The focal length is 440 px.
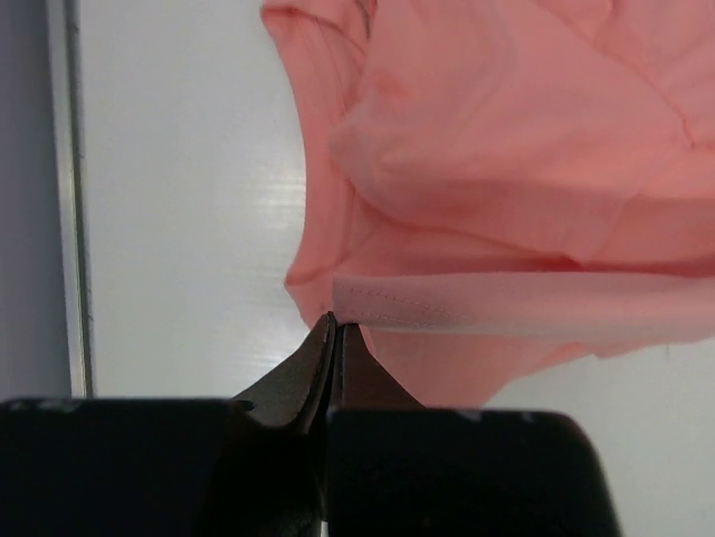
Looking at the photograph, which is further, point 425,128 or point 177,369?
point 177,369

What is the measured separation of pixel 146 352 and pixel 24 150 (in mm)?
141

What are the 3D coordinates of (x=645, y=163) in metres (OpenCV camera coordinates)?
(0.160, -0.059, 0.239)

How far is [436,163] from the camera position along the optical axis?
0.232 meters

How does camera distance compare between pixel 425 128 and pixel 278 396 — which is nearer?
pixel 278 396

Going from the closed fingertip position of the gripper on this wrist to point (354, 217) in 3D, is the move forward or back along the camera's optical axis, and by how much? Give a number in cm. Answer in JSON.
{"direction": "forward", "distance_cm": 10.6}

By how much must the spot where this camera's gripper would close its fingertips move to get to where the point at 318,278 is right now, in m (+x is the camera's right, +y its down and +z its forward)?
(-0.016, -0.014, 0.110)

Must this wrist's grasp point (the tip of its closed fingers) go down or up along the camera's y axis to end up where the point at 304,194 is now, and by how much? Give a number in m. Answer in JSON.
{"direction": "up", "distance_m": 0.064}

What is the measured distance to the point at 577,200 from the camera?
0.242m

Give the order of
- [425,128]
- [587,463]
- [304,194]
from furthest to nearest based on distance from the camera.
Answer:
[304,194]
[425,128]
[587,463]

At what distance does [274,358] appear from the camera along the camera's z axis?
0.277m

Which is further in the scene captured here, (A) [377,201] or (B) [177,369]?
(B) [177,369]

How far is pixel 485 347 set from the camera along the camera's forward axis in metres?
0.269

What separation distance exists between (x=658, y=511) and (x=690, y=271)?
0.543 feet

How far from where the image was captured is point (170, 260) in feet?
0.875

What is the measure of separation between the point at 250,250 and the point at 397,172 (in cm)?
10.0

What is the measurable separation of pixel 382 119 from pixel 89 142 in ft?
0.568

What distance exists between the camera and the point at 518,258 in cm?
25.5

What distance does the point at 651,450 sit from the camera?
0.934 feet

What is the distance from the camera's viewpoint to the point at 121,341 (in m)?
0.275

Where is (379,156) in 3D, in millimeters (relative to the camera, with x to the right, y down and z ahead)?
(12, -61, 232)

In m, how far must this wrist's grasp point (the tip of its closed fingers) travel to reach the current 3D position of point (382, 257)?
0.111

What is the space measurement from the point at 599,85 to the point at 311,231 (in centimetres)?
17.9

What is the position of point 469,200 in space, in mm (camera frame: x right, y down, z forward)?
(63, -39, 243)

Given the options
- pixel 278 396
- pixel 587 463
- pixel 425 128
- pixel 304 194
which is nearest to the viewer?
pixel 587 463

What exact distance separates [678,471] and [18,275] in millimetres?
441

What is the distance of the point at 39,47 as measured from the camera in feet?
0.828
